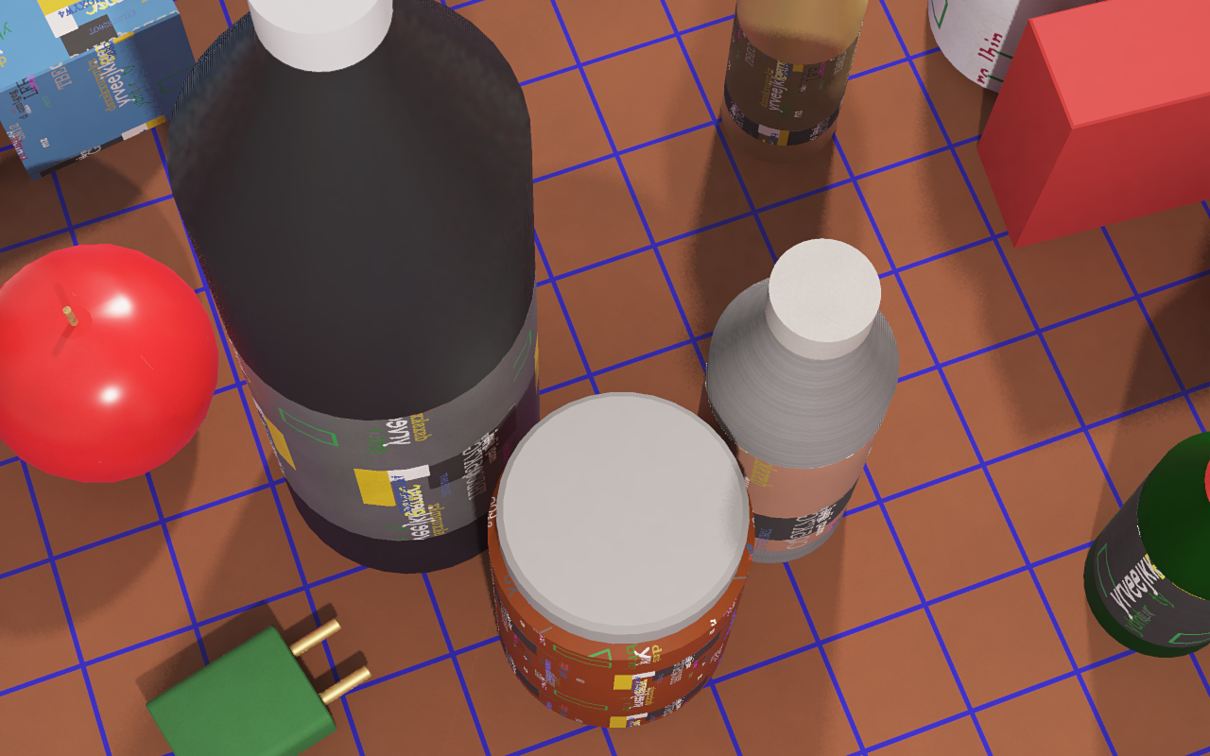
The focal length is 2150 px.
1. In the real world, how wide is the jar located at 618,558, in centimeters? Round it.
Approximately 8 cm.
2. depth of the jar located at 618,558
Measure in centimeters. Round it.
It's about 60 cm away.
3. Distance of the charger from the lens, in centimeters? Round it.
It's about 69 cm away.
